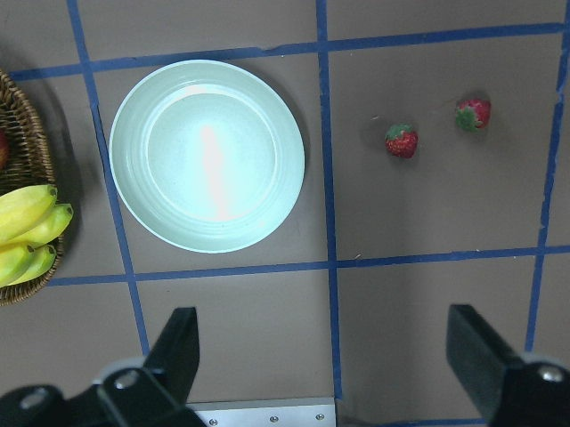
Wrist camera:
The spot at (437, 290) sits 49.3 centimetres from the camera.
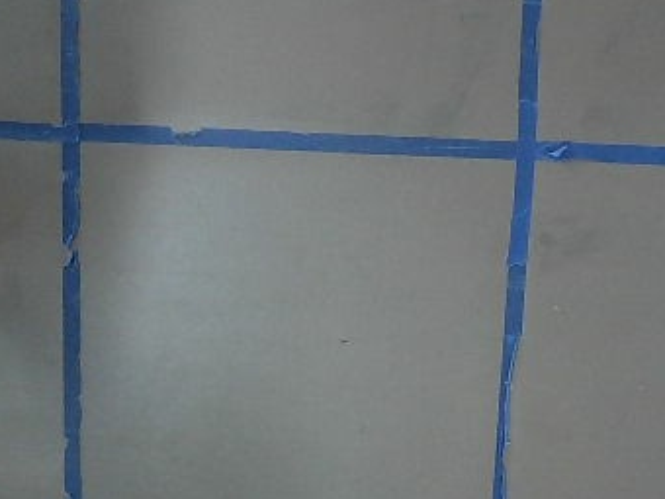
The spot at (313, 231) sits 49.5 centimetres from the camera.
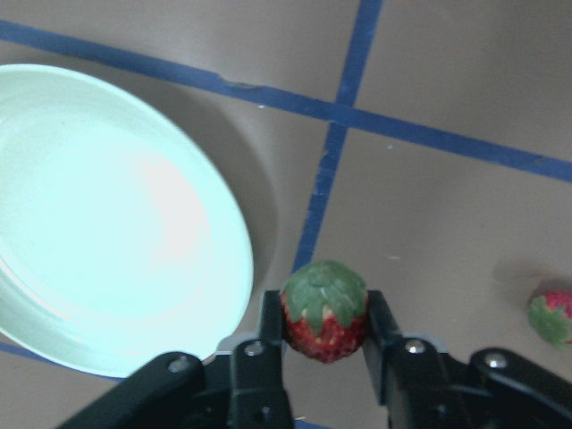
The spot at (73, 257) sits 26.1 centimetres from the camera.
